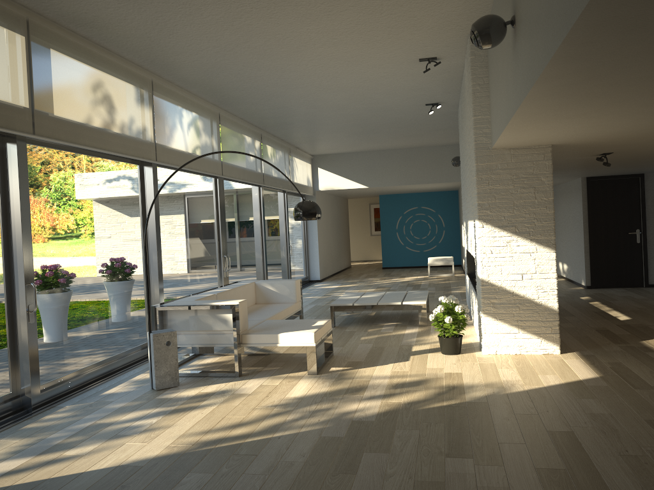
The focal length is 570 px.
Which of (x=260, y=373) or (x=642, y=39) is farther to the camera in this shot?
(x=260, y=373)

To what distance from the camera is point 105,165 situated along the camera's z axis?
5460mm

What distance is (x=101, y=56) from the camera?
521cm

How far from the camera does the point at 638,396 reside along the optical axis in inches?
155

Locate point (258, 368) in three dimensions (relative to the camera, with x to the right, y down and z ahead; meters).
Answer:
(-0.64, 1.23, 5.30)

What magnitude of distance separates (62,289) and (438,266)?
1286cm

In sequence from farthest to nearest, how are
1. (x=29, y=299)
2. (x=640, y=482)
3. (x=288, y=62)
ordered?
(x=288, y=62) > (x=29, y=299) > (x=640, y=482)

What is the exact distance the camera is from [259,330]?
5.23 m

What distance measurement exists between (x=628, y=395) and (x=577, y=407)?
1.57ft

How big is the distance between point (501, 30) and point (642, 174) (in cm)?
761

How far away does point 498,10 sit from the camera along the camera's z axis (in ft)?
14.0

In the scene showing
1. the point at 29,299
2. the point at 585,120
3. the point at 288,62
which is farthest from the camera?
the point at 288,62

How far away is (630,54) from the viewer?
2.41 meters

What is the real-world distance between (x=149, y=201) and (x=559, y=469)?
187 inches

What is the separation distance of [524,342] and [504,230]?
107 cm

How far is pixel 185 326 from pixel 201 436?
5.70ft

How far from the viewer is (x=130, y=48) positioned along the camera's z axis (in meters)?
5.30

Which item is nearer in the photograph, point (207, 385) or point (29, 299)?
point (29, 299)

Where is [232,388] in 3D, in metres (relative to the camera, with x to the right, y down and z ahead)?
(-0.77, 1.24, 4.65)

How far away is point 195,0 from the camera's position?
428cm

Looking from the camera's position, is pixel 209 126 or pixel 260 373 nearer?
pixel 260 373

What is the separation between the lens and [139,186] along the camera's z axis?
6.07 m

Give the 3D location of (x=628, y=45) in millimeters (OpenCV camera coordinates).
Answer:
(1216, -775, 2282)
